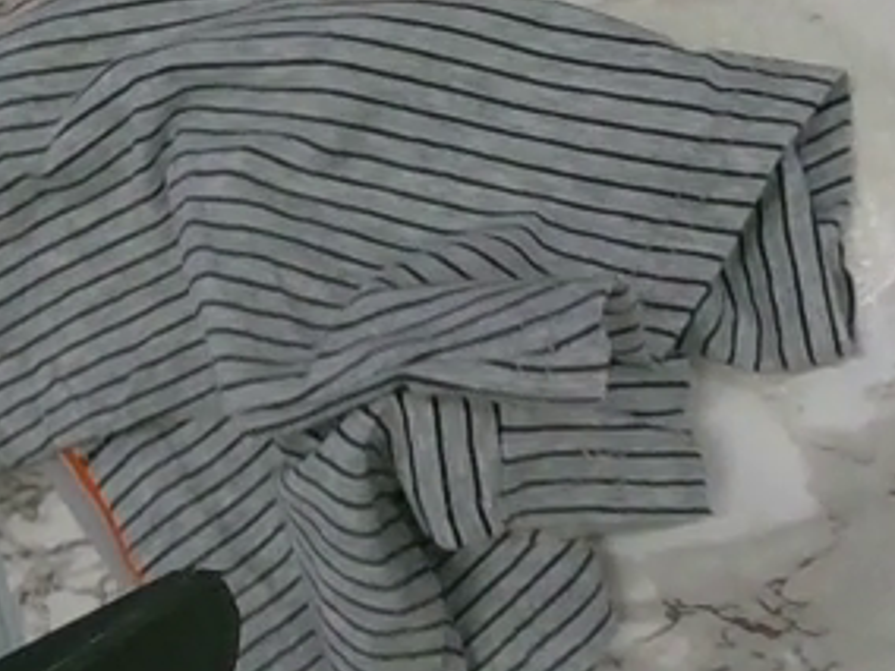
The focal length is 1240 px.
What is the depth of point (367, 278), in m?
0.265
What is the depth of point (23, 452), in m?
0.315
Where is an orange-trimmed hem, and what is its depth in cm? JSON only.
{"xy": [77, 467], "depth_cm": 31.4}
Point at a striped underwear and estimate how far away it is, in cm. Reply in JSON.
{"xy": [351, 281], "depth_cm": 26.3}
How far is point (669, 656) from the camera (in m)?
0.289
